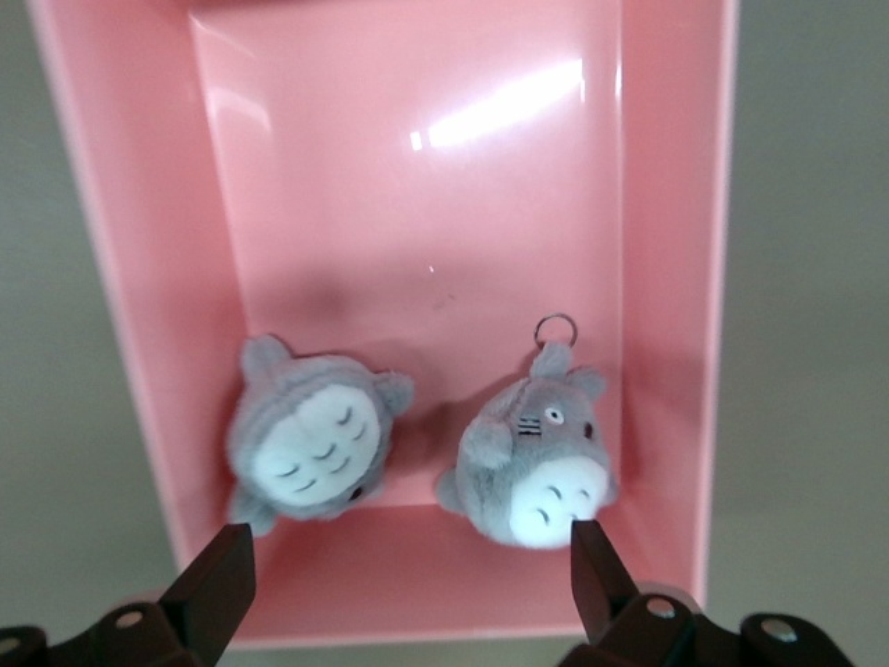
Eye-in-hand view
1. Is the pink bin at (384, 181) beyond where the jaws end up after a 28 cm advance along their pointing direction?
No.
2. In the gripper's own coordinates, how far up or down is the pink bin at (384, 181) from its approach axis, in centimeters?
Up 12.7 cm.
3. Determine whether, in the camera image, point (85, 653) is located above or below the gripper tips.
Below.
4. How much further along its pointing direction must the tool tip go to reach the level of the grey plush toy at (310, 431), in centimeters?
9.9 cm.
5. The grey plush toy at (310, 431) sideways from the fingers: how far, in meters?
Left 0.055 m.
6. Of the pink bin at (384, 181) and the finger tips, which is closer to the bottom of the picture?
The finger tips.
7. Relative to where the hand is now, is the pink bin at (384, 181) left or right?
Left.
